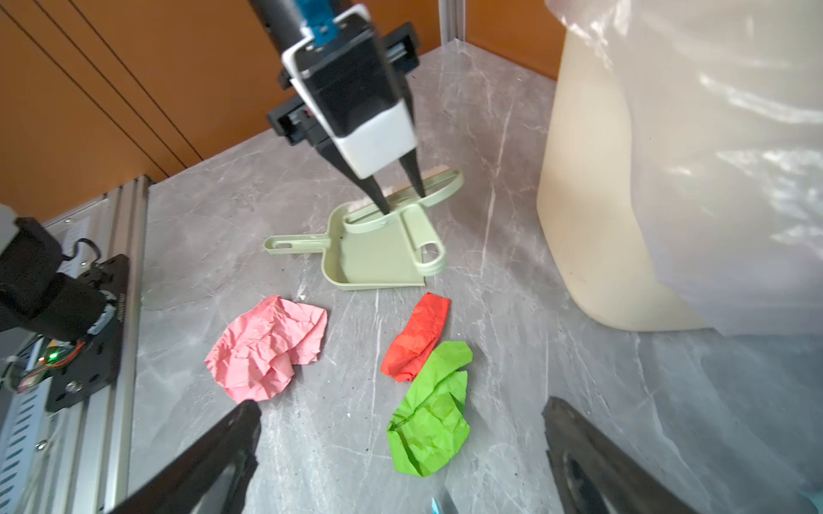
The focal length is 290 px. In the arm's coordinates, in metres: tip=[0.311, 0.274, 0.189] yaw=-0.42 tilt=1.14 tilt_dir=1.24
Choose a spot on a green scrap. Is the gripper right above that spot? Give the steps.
Green scrap: at (431, 426)
Spot straight below the gripper: (434, 454)
Offset right in the image ≈ -0.001 m
Offset up in the image ≈ 0.018 m
Image right, in the arm's axes = (cos(yaw), sin(yaw)) = (cos(-0.42), sin(-0.42)) = (0.913, -0.408)
Image up, in the arm's axes = (-sin(yaw), cos(yaw)) = (0.408, 0.913)
Move = offset right × image right + offset up × image up = -0.001 × (0.913, -0.408) + 0.018 × (0.408, 0.913) = (0.006, 0.017) m
New position = tip + move = (0.311, 0.274) + (0.006, 0.017) = (0.317, 0.291) m
Length of the move = √(0.006² + 0.017²) = 0.018 m
Lined up (within 0.02 m)? 0.018 < 0.02, so yes
